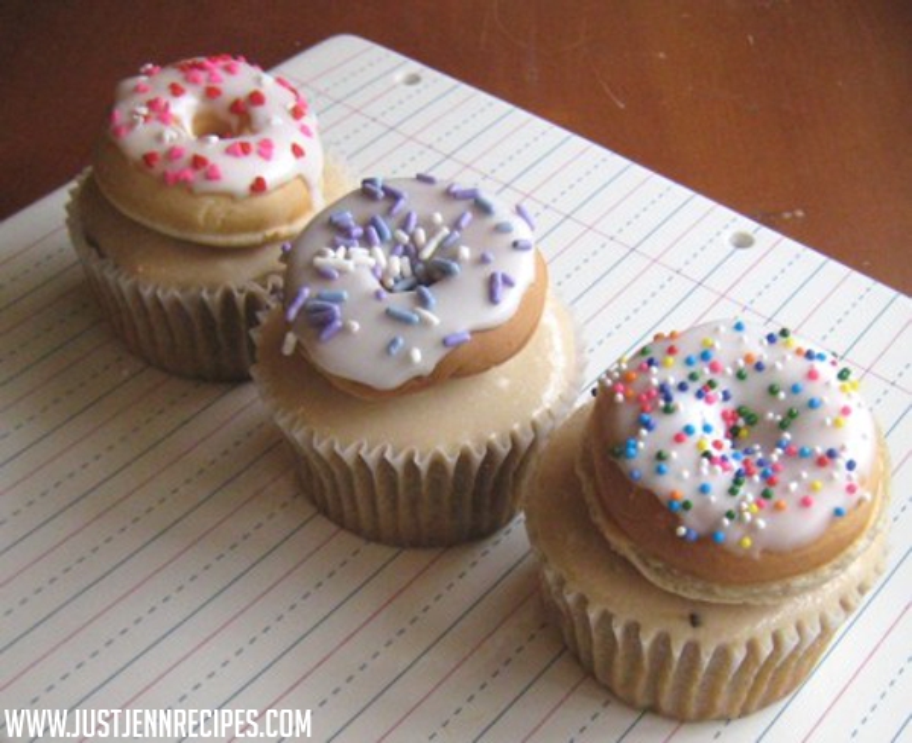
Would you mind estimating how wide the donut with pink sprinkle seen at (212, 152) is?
Approximately 50 millimeters.
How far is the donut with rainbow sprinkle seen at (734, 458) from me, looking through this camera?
The donut with rainbow sprinkle seen at (734, 458) sits about 338 millimeters away.
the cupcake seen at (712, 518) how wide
I'd put it at 69 millimeters.
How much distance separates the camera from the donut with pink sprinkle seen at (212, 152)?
The camera is 396 millimeters from the donut with pink sprinkle seen at (212, 152).
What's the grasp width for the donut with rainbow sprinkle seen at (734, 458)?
About 58 millimeters across.
